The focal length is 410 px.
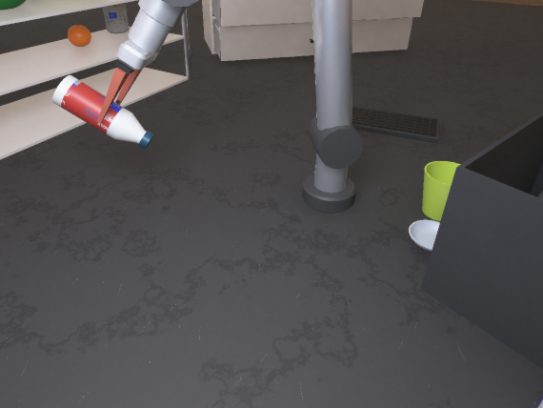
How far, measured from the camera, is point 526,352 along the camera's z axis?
0.560 m

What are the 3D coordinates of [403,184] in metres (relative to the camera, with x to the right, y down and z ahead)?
(0.285, -0.045, 0.900)

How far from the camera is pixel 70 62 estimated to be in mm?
1093

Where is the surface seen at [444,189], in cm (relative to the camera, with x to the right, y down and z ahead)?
(30.9, -2.9, 74.5)

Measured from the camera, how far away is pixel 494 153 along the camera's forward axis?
1.926ft

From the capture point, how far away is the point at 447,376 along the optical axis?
540mm

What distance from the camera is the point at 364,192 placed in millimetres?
873

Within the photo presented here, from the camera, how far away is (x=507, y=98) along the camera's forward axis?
1.330 m

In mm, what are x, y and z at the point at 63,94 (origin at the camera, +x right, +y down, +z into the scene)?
(-336, -177, 641)

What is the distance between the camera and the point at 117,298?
0.625 meters

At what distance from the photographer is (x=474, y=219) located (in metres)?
0.538

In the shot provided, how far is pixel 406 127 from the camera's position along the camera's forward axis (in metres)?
1.107
